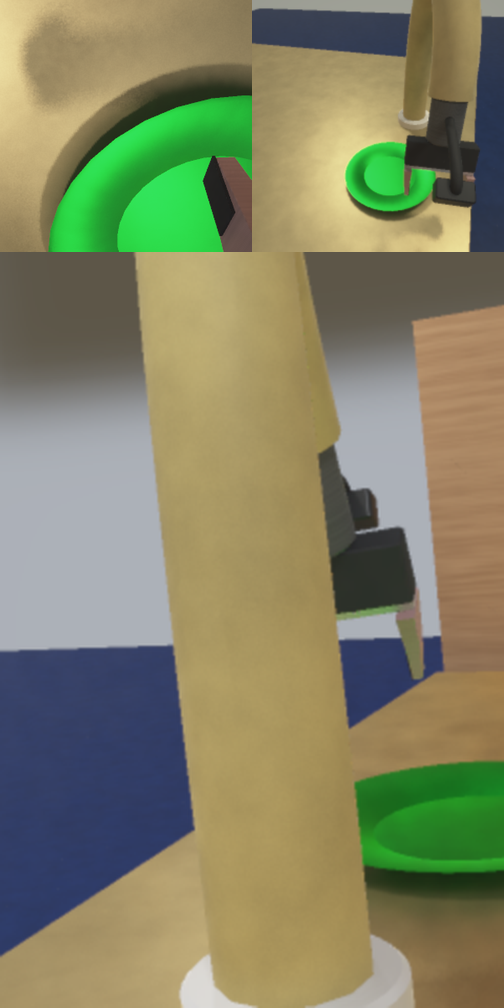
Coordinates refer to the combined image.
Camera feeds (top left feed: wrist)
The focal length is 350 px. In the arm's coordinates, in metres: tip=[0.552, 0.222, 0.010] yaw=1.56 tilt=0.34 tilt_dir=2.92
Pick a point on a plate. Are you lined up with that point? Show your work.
Plate: at (161, 214)
Where the gripper would land: (72, 87)
Gap right in the picture ≈ 0.051 m
Gap up in the picture ≈ -0.083 m
Picture right, in the arm's axes = (cos(yaw), sin(yaw)) = (cos(1.56), sin(1.56)) = (0.011, 1.000)
Picture up, in the arm's axes = (-sin(yaw), cos(yaw)) = (-1.000, 0.011)
Move = gap right · picture right + gap up · picture up = 0.051 · (0.011, 1.000) + (-0.083) · (-1.000, 0.011) = (0.084, 0.050) m
Target = tip + move = (0.552, 0.222) + (0.084, 0.050) = (0.636, 0.272) m
Distance to move = √(0.084² + 0.050²) = 0.098 m
Lined up (within 0.02 m)? 0.098 ≥ 0.02, so no
